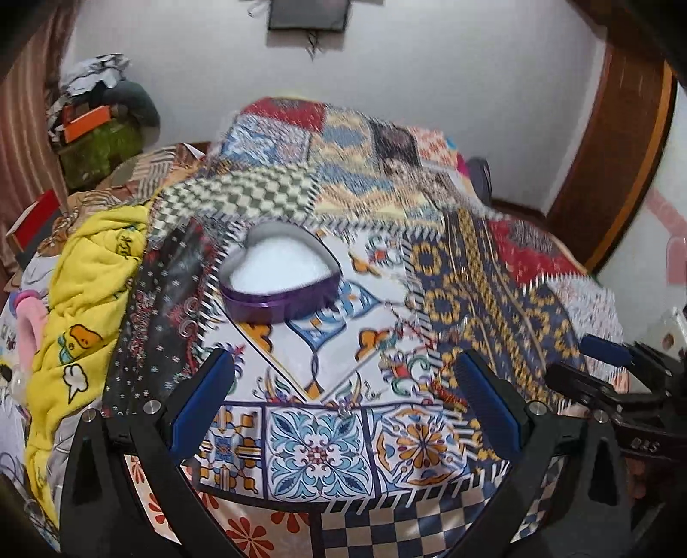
the spot at pixel (287, 110) depth	63.5cm
the spot at pixel (287, 110) / the spot at pixel (298, 212) distance	52.5cm
Euclidean the spot at pixel (196, 432)–the spot at pixel (325, 342)	13.4cm
the spot at pixel (231, 247) ↔ the spot at pixel (307, 190) distance	12.9cm
distance camera to the spot at pixel (555, 241)	35.6cm
